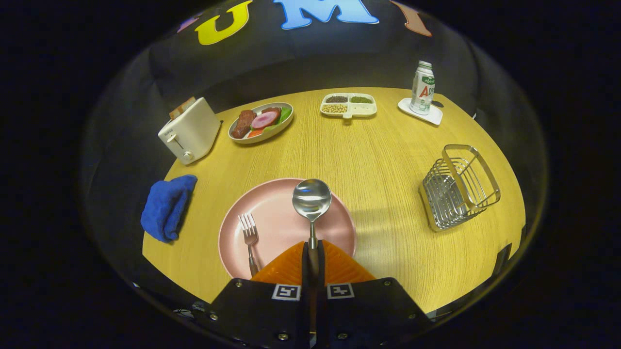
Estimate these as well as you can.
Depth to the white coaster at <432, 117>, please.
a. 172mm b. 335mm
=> b.
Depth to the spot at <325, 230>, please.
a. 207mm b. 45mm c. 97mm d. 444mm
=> a.
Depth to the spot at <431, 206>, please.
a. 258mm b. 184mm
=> b.
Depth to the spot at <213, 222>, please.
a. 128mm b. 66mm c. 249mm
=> c.
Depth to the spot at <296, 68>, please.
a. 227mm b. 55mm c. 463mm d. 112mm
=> c.
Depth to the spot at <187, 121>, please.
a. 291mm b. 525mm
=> a.
